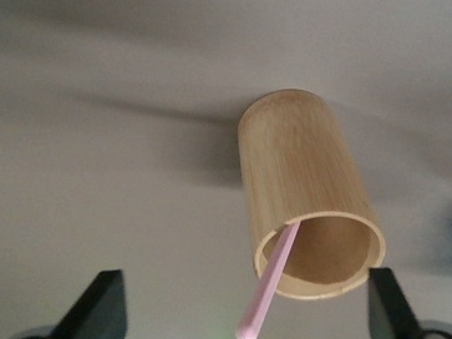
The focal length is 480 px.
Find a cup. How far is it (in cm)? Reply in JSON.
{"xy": [299, 171], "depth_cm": 29.1}
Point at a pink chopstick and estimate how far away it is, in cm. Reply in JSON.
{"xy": [247, 333], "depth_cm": 18.1}
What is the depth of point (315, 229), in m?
0.342
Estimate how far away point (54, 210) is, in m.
0.402
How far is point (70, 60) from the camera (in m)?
0.328
